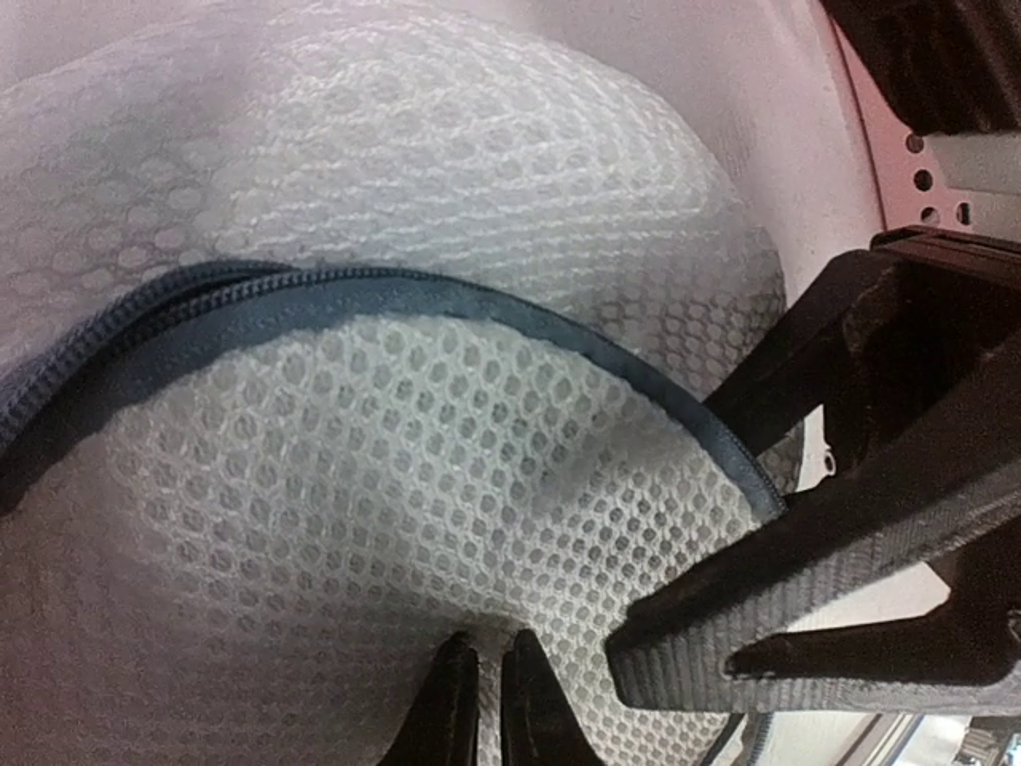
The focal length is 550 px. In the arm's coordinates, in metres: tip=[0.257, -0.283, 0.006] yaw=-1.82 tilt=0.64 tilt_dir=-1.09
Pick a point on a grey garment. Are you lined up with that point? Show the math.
Grey garment: pixel (367, 131)
Going straight down, the gripper lands at: (492, 655)
Error right in the image ≈ -0.021 m
Error up in the image ≈ 0.094 m
Image right, in the arm's axes = (cos(yaw), sin(yaw)) = (cos(-1.82), sin(-1.82)) = (-0.247, -0.969)
Image up, in the arm's axes = (-sin(yaw), cos(yaw)) = (0.969, -0.247)
Move = error right × image right + error up × image up = -0.021 × (-0.247, -0.969) + 0.094 × (0.969, -0.247) = (0.096, -0.003) m
New position = tip + move = (0.257, -0.283) + (0.096, -0.003) = (0.353, -0.286) m
Distance to move = √(0.096² + (-0.003)²) = 0.096 m
Lined up (within 0.02 m)? 0.096 ≥ 0.02, so no
